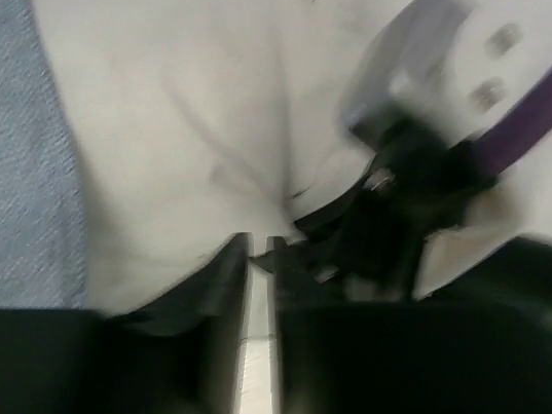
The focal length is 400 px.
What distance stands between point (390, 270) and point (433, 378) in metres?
0.10

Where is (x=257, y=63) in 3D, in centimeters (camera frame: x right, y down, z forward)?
(-1.0, -8.0, 22.2)

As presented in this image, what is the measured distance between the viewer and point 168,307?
0.08 m

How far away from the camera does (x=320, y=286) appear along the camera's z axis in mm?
95

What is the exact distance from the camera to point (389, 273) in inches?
4.84

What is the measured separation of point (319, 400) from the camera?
0.03 metres

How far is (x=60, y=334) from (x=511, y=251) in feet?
0.48

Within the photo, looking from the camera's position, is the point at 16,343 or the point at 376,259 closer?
the point at 16,343

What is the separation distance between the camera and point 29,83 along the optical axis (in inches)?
7.14

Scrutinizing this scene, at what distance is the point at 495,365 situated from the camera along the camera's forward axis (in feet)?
0.10

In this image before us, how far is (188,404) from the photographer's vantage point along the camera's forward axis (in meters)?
0.06

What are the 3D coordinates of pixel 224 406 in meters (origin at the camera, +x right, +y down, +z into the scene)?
(-0.012, 0.047, 0.096)

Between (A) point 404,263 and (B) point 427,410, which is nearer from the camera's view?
(B) point 427,410

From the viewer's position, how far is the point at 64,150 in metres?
0.18

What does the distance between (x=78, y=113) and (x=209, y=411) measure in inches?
6.14

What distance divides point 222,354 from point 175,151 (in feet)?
0.42

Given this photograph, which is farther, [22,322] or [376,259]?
[376,259]

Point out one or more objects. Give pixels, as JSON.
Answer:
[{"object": "pillow", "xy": [184, 99]}]
